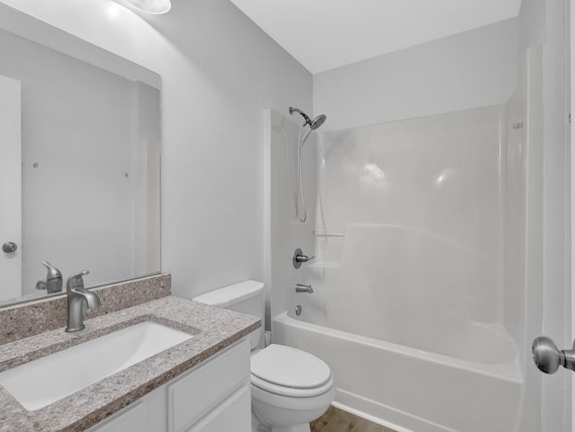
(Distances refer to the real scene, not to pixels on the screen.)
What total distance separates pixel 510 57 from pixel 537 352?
2085mm

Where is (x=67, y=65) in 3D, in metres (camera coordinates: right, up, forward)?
(-0.79, 0.54, 1.02)

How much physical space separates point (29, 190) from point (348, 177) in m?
2.02

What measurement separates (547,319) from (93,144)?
1785mm

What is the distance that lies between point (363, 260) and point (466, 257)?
0.71m

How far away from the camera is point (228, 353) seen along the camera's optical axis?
0.91m

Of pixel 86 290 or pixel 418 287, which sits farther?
pixel 418 287

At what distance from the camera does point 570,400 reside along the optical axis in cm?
80

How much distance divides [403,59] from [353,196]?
112cm

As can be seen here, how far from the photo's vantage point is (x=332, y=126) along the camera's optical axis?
2.51 meters

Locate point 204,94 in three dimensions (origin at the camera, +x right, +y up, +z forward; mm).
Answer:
(-447, 655, 1531)

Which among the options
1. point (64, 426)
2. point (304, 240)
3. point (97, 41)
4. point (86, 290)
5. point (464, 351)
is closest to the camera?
point (64, 426)

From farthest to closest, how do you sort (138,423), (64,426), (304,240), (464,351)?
(304,240), (464,351), (138,423), (64,426)

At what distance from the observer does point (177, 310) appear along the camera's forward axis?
3.69 feet

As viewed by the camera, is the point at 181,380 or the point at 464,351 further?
the point at 464,351

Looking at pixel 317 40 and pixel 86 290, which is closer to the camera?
pixel 86 290

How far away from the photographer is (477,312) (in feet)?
6.12

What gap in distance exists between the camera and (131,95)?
1214 mm

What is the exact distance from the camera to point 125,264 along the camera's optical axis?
119 centimetres

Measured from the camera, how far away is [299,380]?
4.21 feet

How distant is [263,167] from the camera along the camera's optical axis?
1990 mm

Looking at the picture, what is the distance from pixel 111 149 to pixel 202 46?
0.78m

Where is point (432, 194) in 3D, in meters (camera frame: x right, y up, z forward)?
(1.05, 0.15, 2.05)
